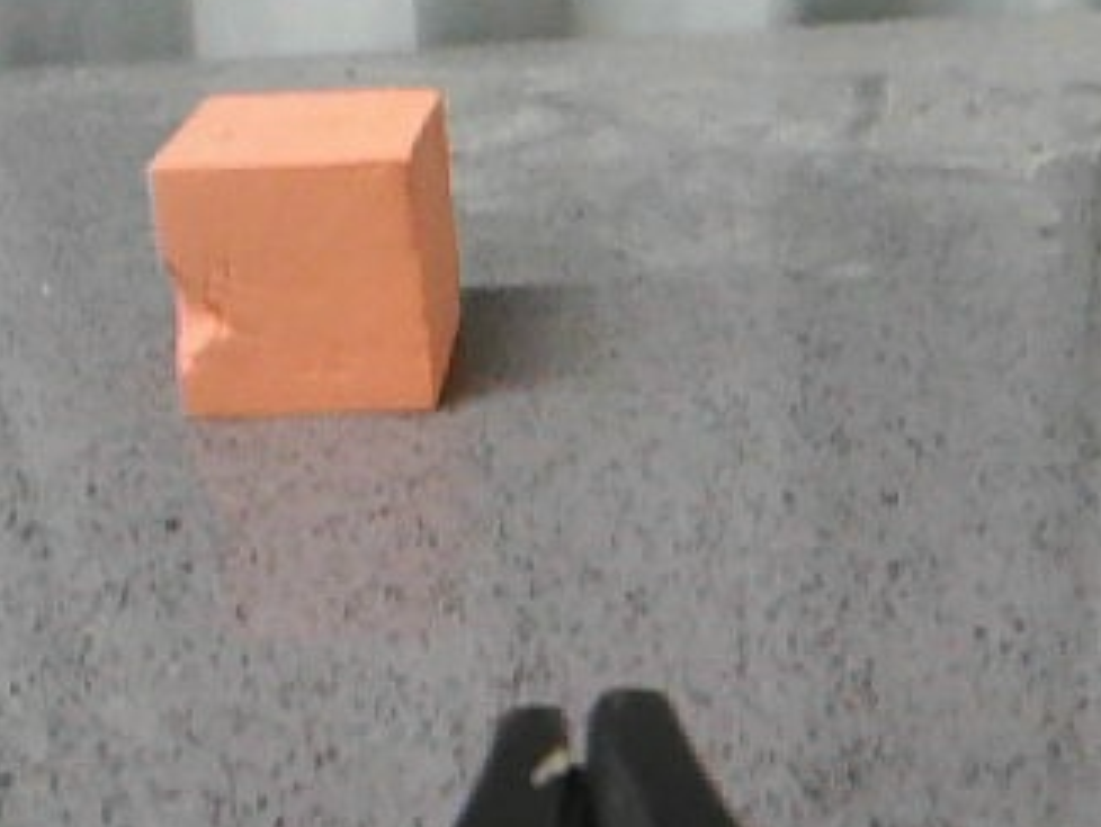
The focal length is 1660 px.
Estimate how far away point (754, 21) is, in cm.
72.6
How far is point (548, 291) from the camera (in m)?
0.459
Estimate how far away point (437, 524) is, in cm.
34.1
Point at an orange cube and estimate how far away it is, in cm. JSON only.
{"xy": [298, 200], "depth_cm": 37.0}
